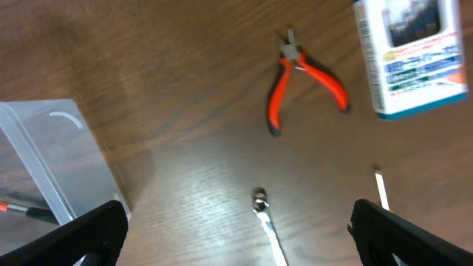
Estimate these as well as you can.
Would the screwdriver box seen at column 409, row 29 appear on the right or left if this photo were shown unmirrored? right
If the image were flipped top to bottom before planning, on which side, left or right, would the screwdriver box seen at column 409, row 29 appear? right
With image rows numbered from the top starting at zero, is the row number of the chrome wrench seen at column 260, row 202 smaller than that of the pliers seen at column 294, row 56? no
